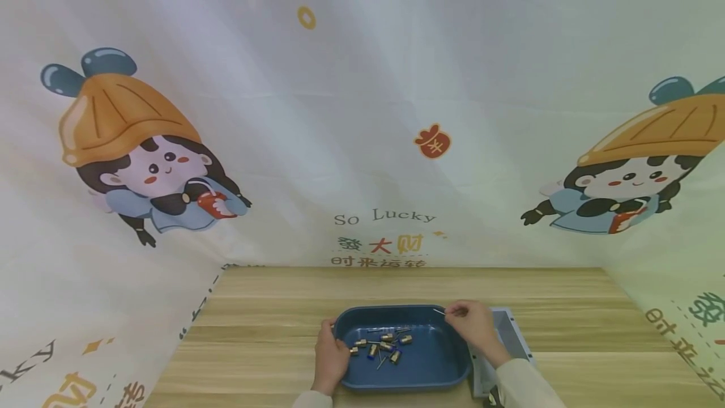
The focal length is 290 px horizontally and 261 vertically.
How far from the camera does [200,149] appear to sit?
50.5 centimetres

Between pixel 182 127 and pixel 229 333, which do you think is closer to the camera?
pixel 182 127

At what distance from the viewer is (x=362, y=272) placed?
30.34 inches

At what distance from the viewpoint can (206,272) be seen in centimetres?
70.4

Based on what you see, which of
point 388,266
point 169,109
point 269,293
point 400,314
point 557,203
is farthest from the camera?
point 388,266

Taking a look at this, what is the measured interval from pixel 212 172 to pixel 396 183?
344mm

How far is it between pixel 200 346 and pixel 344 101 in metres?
0.614

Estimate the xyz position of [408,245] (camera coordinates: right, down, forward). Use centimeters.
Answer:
(8.7, 11.3, 69.1)

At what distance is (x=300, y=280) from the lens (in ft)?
2.458

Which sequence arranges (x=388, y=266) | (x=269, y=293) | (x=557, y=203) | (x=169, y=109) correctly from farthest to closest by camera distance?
(x=388, y=266) > (x=269, y=293) > (x=557, y=203) > (x=169, y=109)

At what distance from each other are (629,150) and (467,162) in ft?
0.805

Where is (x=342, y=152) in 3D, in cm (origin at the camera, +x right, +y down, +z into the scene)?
(-4.8, -9.2, 48.2)

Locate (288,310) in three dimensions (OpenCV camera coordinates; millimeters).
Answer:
(-186, 270, 661)

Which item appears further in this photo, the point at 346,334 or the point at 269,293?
the point at 269,293

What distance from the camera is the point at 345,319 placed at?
0.645 meters

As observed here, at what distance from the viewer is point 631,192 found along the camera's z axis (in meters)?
0.520

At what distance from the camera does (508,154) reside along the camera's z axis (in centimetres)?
47.9

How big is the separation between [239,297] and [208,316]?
73 millimetres

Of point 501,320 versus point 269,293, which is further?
point 269,293

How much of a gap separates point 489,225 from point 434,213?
131 millimetres

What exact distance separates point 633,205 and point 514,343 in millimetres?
366

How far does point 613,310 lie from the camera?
658mm

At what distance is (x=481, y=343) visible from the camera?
456mm
